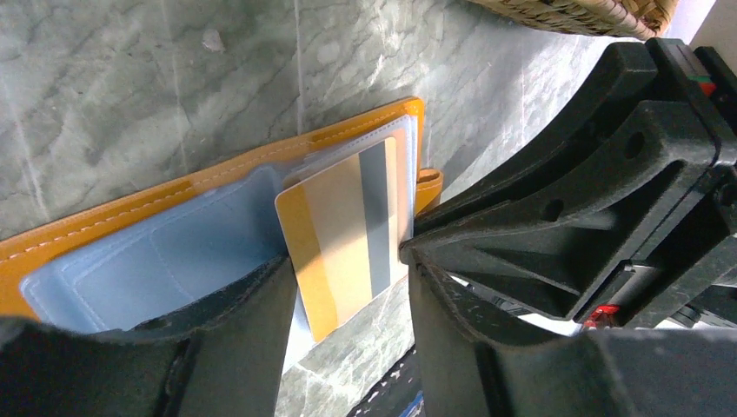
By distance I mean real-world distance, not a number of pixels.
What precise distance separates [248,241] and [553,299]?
0.439ft

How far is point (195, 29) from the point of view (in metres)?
0.101

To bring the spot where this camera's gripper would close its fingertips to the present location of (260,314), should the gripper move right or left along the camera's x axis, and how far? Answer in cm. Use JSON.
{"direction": "left", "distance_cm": 2.1}

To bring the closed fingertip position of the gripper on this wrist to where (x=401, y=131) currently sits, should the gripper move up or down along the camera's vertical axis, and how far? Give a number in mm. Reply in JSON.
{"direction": "up", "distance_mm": 50}

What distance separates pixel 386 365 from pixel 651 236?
0.181 m

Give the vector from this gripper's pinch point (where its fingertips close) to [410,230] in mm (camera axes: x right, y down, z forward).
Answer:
(27, -8, 34)

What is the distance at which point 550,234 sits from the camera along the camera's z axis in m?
0.147

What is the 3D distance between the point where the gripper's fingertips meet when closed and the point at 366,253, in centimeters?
2.0

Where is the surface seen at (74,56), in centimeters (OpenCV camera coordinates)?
(-6.9, -3.6, 8.7)

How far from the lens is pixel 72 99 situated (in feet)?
0.294

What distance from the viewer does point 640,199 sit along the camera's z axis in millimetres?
113

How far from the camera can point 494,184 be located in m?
0.161

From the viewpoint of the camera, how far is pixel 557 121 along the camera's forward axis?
5.79 inches

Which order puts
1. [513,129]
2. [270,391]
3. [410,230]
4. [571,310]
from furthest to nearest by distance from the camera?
[513,129] > [410,230] > [571,310] > [270,391]

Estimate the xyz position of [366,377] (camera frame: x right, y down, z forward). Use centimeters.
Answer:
(-0.1, 10.6, 23.8)

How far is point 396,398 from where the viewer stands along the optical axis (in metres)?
0.279

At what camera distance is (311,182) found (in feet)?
0.436

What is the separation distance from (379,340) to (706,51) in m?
0.199

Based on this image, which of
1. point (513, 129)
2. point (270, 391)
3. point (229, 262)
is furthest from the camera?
point (513, 129)

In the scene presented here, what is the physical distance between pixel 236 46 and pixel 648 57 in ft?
0.426

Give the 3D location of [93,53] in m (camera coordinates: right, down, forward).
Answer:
(-0.066, -0.038, 0.089)

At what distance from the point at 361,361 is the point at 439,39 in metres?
0.182

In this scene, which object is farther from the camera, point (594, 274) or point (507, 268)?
point (507, 268)

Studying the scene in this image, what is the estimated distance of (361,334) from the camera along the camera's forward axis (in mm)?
215

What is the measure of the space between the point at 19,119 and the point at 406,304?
0.202m

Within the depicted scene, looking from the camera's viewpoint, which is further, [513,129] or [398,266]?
[513,129]
